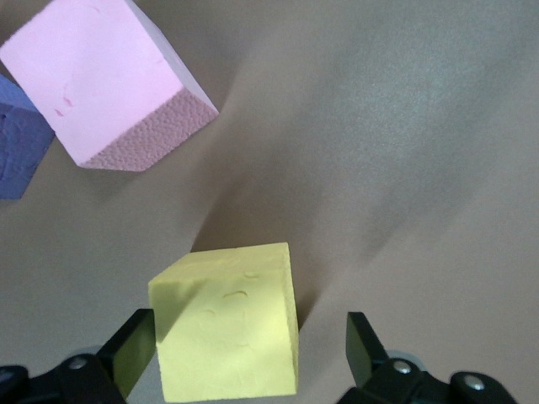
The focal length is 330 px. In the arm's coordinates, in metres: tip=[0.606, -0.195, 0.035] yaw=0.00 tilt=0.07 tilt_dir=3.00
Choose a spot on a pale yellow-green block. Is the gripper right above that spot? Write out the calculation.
Pale yellow-green block: at (223, 305)
Going straight down, the gripper lands at: (251, 328)
Gap right in the picture ≈ -0.009 m
Gap up in the picture ≈ 0.020 m
Picture right, in the arm's axes = (cos(yaw), sin(yaw)) = (cos(0.00), sin(0.00)) = (1.000, 0.000)
Picture up, in the arm's axes = (-sin(yaw), cos(yaw)) = (0.000, 1.000)
Move = gap right × picture right + gap up × picture up = -0.009 × (1.000, 0.000) + 0.020 × (0.000, 1.000) = (-0.009, 0.020) m
Goal = tip + move = (0.606, -0.195) + (-0.009, 0.020) = (0.597, -0.175) m
Length of the move = √((-0.009)² + 0.020²) = 0.022 m
Lined up (within 0.02 m)? 0.022 ≥ 0.02, so no
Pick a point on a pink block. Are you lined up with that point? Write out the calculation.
Pink block: at (98, 69)
Going straight down, the gripper lands at: (251, 328)
Gap right in the picture ≈ -0.061 m
Gap up in the picture ≈ 0.124 m
Picture right, in the arm's axes = (cos(yaw), sin(yaw)) = (cos(0.00), sin(0.00)) = (1.000, 0.000)
Picture up, in the arm's axes = (-sin(yaw), cos(yaw)) = (0.000, 1.000)
Move = gap right × picture right + gap up × picture up = -0.061 × (1.000, 0.000) + 0.124 × (0.000, 1.000) = (-0.061, 0.124) m
Goal = tip + move = (0.606, -0.195) + (-0.061, 0.124) = (0.545, -0.071) m
Length of the move = √((-0.061)² + 0.124²) = 0.138 m
Lined up (within 0.02 m)? 0.138 ≥ 0.02, so no
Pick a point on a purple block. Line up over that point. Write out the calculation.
Purple block: at (27, 135)
Going straight down, the gripper lands at: (251, 328)
Gap right in the picture ≈ -0.132 m
Gap up in the picture ≈ 0.104 m
Picture right, in the arm's axes = (cos(yaw), sin(yaw)) = (cos(0.00), sin(0.00)) = (1.000, 0.000)
Picture up, in the arm's axes = (-sin(yaw), cos(yaw)) = (0.000, 1.000)
Move = gap right × picture right + gap up × picture up = -0.132 × (1.000, 0.000) + 0.104 × (0.000, 1.000) = (-0.132, 0.104) m
Goal = tip + move = (0.606, -0.195) + (-0.132, 0.104) = (0.474, -0.091) m
Length of the move = √((-0.132)² + 0.104²) = 0.168 m
Lined up to begin with (within 0.02 m)? 0.168 ≥ 0.02, so no
